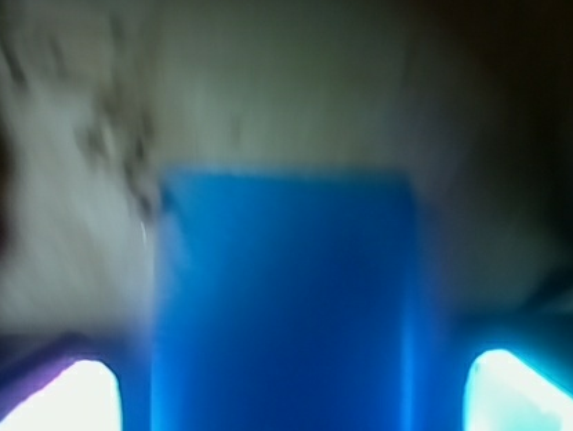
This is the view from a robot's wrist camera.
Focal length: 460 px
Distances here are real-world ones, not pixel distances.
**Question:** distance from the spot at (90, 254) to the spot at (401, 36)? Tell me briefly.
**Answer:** Best guess: 67 millimetres.

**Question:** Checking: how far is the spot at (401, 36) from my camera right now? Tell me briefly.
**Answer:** I'd estimate 80 millimetres.

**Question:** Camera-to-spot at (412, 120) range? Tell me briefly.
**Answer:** About 81 millimetres.

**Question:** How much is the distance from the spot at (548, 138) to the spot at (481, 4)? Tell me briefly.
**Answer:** roughly 27 millimetres

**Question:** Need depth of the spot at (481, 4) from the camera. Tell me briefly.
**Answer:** Close to 78 millimetres.

